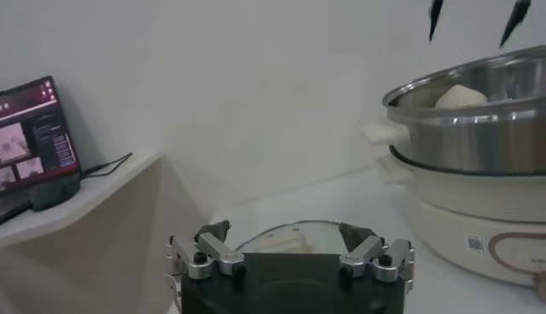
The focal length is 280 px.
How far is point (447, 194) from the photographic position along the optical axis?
326mm

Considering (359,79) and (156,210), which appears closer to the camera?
(359,79)

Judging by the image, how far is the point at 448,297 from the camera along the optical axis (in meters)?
0.34

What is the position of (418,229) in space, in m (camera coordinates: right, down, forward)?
(0.215, 0.107, 0.415)

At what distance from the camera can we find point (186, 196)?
2.508ft

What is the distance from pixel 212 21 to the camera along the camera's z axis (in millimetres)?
625

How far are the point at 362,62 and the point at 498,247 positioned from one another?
1.511 feet

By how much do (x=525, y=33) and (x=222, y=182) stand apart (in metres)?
0.78

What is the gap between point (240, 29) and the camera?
24.67 inches

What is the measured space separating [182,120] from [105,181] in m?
0.22

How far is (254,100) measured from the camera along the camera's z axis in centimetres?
67.4

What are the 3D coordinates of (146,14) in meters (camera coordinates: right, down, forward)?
(-0.289, -0.322, 0.627)

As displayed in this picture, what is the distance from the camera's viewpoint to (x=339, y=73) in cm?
64.6

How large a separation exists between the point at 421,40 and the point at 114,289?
1.09m

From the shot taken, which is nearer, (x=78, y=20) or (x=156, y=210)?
(x=78, y=20)

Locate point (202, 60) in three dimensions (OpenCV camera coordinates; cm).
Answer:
(-16.7, -22.7, 65.1)

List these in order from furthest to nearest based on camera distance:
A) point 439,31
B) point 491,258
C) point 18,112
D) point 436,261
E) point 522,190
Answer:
point 18,112 > point 439,31 > point 436,261 > point 491,258 > point 522,190

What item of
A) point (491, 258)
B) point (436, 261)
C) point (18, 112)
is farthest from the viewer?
point (18, 112)

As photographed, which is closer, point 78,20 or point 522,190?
point 522,190

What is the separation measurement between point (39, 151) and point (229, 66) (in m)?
0.51

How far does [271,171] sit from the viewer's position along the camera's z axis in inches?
28.70

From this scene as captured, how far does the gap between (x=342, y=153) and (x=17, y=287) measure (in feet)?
3.54

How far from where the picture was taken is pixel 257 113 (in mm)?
685
